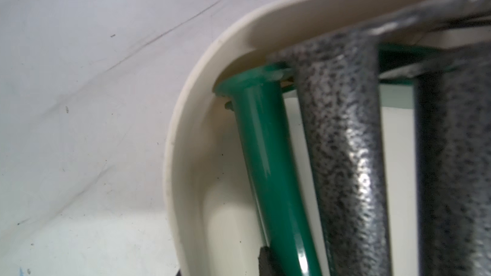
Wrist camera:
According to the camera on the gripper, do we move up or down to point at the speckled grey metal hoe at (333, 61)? up
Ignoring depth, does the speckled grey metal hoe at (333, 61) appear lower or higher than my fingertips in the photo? higher
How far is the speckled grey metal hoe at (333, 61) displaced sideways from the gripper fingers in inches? right by 1.3
